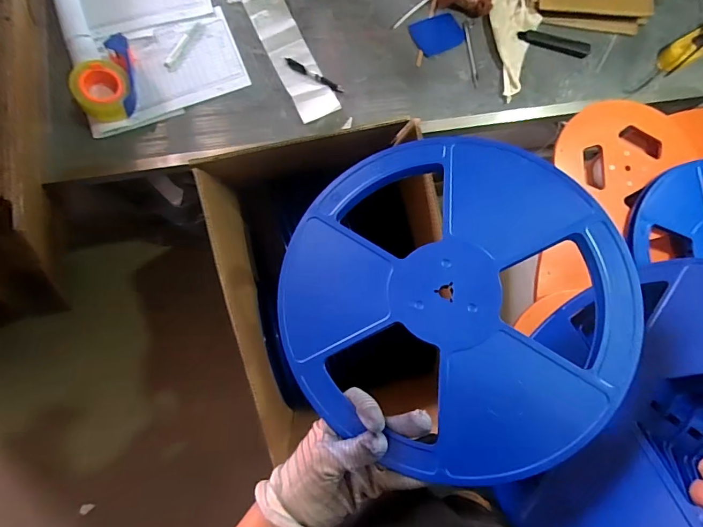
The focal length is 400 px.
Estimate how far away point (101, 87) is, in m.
0.738
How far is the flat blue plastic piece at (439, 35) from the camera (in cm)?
85.4
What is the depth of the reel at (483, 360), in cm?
37.3
